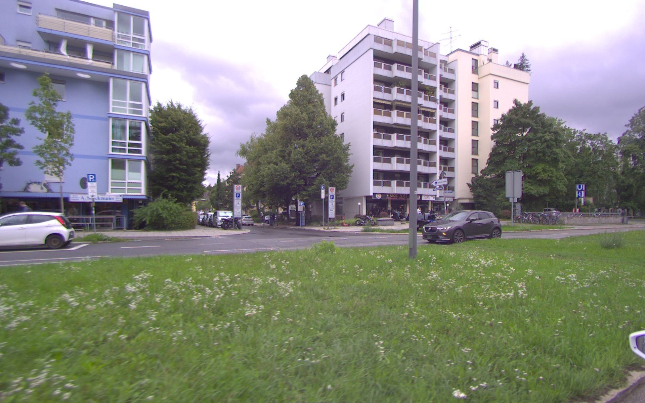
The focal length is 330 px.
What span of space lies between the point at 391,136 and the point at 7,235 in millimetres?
36409

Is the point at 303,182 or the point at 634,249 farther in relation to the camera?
the point at 303,182

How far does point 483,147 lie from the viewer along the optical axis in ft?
166

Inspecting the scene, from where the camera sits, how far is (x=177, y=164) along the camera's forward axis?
25.9m

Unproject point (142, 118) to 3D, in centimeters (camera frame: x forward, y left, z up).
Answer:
(2426, 1334, 606)

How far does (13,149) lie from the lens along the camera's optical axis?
18.9m

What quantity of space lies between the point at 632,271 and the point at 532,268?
6.49 feet

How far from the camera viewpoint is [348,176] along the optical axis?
4440 cm

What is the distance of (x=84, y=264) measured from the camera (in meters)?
6.70

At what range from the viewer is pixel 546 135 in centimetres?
3989

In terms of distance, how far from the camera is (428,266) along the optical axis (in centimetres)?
619

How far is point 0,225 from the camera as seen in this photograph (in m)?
12.6

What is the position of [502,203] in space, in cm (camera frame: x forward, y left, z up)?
(4401, -2361, 12)

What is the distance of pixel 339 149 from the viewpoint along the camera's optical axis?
3776cm

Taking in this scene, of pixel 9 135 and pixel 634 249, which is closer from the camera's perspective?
pixel 634 249

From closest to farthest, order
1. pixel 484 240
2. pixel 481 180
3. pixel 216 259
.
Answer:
1. pixel 216 259
2. pixel 484 240
3. pixel 481 180

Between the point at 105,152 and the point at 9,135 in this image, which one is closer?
the point at 9,135

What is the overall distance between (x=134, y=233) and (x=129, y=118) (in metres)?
9.34

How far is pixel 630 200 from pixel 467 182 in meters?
42.3

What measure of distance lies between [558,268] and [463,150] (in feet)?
157

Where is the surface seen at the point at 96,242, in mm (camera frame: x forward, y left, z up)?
(14713, 10151, -1655)

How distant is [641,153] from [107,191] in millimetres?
65120

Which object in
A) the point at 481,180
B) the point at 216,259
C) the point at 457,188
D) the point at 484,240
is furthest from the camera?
the point at 457,188
